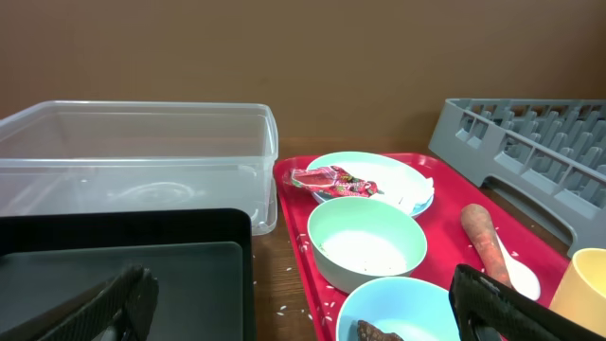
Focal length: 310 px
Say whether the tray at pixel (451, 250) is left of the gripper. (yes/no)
No.
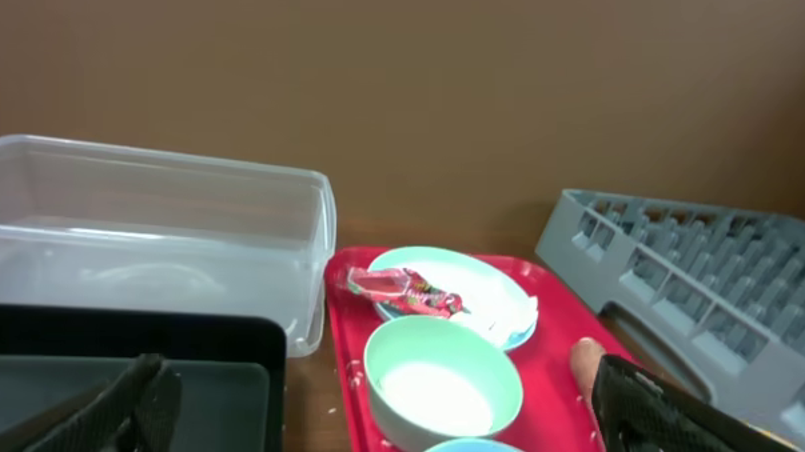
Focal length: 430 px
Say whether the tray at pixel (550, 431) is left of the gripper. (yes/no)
No.
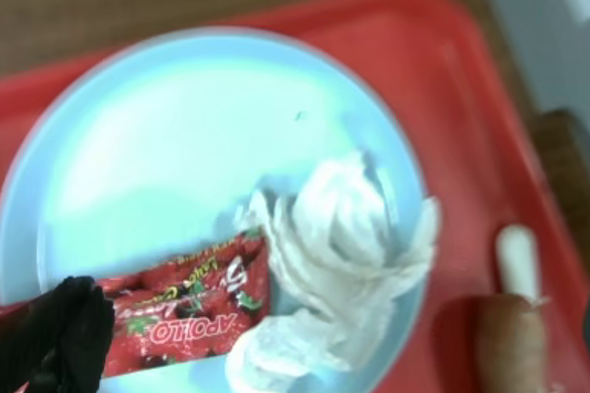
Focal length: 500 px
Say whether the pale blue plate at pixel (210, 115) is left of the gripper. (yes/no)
Yes.
